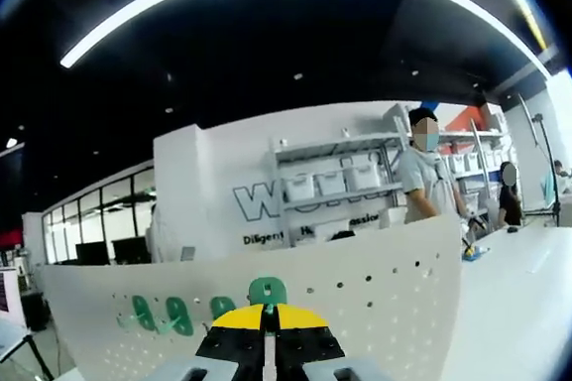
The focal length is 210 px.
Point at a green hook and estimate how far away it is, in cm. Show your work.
Pixel: (266, 291)
Endpoints: (249, 291), (286, 291)
Apparent span = 286 - 249 = 37 px
Actual span: about 2.4 cm
Distance from the camera = focal length * actual span / apparent span = 210 * 2.4 / 37 = 13.6 cm
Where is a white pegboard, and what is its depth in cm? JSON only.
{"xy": [364, 289], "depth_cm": 16.0}
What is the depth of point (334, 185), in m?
2.015
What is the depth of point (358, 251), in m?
0.162
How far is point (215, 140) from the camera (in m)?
2.811
